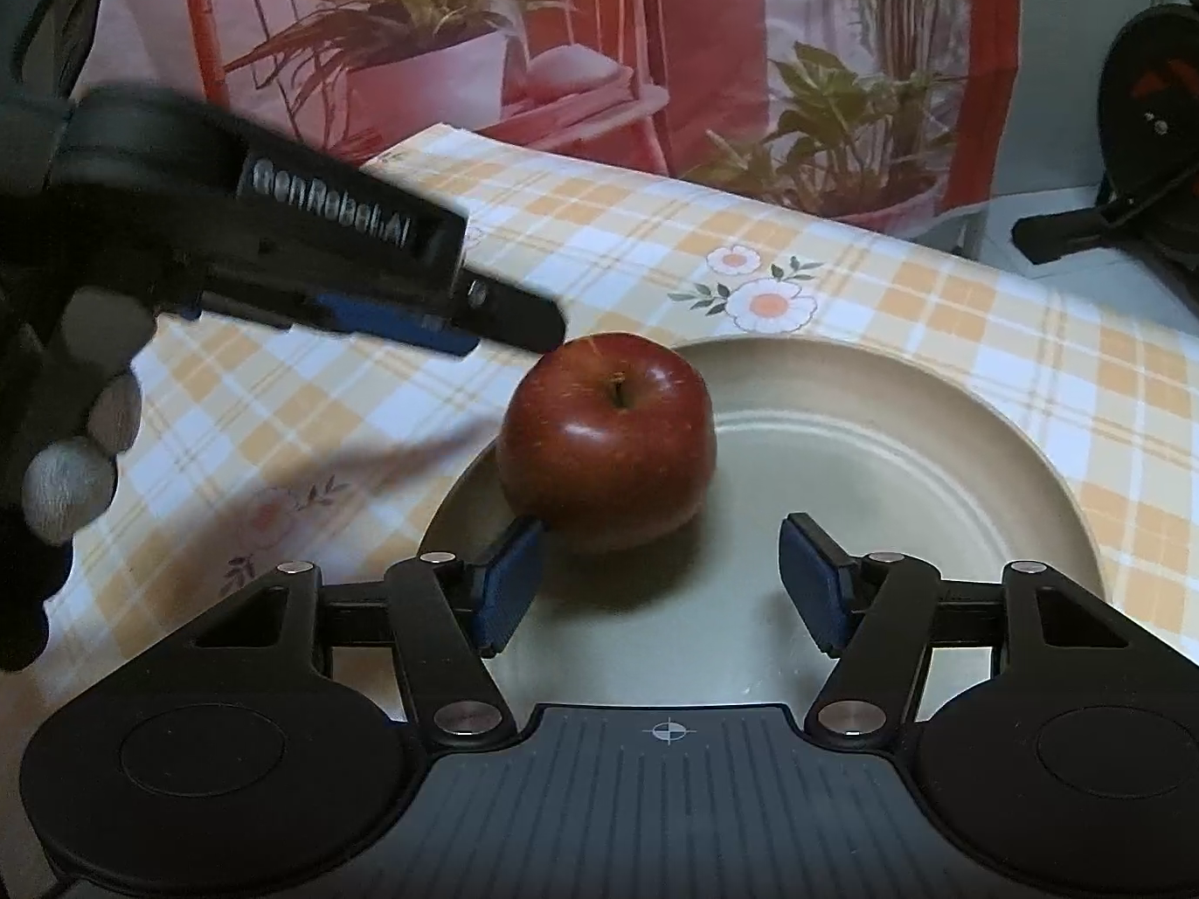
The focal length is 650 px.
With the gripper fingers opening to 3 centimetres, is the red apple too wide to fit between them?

Yes

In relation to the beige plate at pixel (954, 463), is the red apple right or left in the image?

Left

